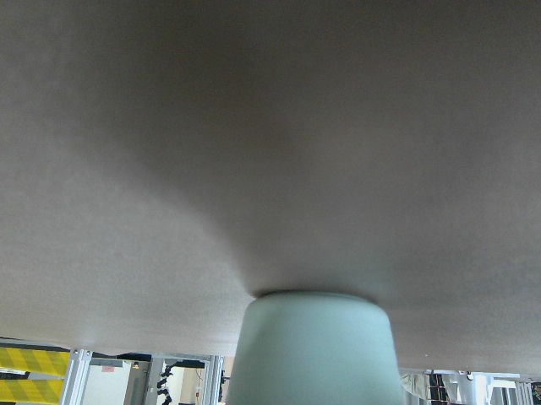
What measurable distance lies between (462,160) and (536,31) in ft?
0.074

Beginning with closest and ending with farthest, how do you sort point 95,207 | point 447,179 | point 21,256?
point 447,179 → point 95,207 → point 21,256

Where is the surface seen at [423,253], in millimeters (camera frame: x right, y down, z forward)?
(37, 12, 95)

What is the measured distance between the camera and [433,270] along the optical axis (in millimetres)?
107

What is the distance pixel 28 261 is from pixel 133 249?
0.050 m

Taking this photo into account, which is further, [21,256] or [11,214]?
[21,256]

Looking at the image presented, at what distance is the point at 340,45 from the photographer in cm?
3.8

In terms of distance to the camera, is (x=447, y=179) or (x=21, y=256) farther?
(x=21, y=256)

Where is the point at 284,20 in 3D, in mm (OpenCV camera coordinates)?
(1, -17, 35)

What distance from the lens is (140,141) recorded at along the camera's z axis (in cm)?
5.6

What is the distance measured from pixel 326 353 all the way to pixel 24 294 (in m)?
0.163

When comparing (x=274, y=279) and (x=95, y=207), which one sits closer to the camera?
(x=95, y=207)

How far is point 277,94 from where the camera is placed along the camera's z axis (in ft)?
0.147

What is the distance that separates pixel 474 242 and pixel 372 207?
3.0cm

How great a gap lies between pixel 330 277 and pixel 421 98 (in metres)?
0.085

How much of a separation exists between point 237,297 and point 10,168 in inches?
4.42

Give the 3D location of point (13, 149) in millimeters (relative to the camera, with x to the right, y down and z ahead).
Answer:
(-40, -9, 61)

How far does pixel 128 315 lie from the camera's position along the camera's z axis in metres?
0.252

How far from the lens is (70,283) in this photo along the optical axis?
16.0 centimetres

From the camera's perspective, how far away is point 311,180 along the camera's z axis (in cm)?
6.4

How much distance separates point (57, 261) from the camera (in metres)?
0.129

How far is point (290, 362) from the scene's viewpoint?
0.125 metres

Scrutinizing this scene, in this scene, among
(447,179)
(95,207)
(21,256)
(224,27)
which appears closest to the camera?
(224,27)
